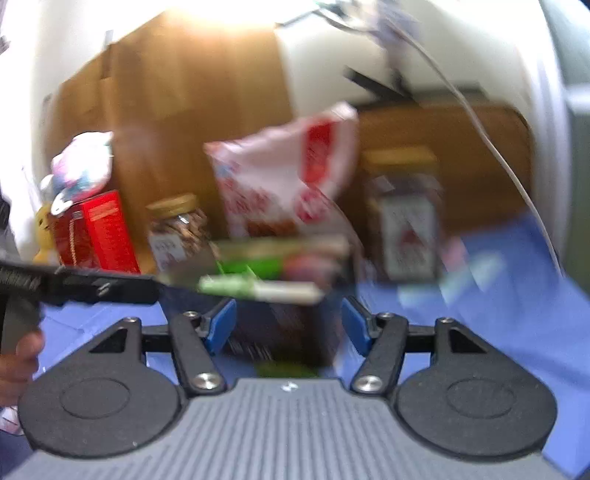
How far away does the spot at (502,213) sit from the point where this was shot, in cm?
34.3 cm

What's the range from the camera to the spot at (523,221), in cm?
32.0 cm

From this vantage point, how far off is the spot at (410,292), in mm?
304 mm

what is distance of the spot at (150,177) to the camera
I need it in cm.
50.3 cm

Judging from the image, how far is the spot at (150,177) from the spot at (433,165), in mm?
506 mm

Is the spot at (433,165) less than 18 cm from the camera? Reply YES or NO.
NO

